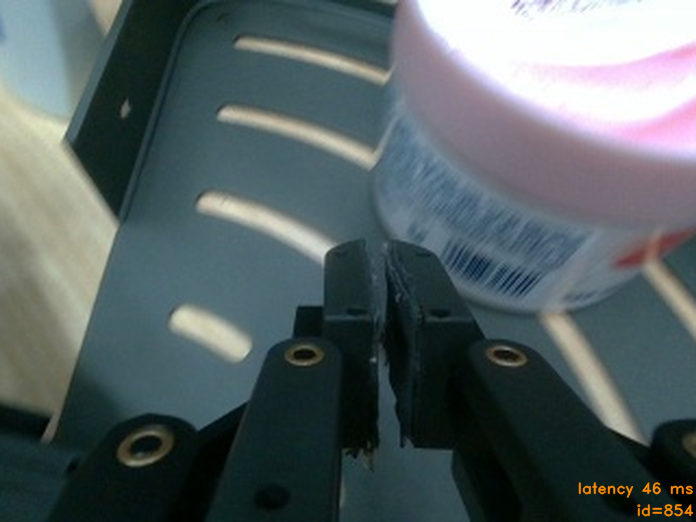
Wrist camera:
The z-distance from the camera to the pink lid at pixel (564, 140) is 8.4 centimeters.
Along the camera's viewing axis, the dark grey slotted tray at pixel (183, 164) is 16.1 centimeters out.
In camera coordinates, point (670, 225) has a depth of 10.0 centimeters.
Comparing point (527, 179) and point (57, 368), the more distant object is point (57, 368).
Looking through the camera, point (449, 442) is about 7.6 centimeters away.
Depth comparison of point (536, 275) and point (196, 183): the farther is point (196, 183).
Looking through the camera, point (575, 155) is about 8.5 centimeters away.
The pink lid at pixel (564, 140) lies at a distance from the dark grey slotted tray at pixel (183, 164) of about 12.2 centimeters.
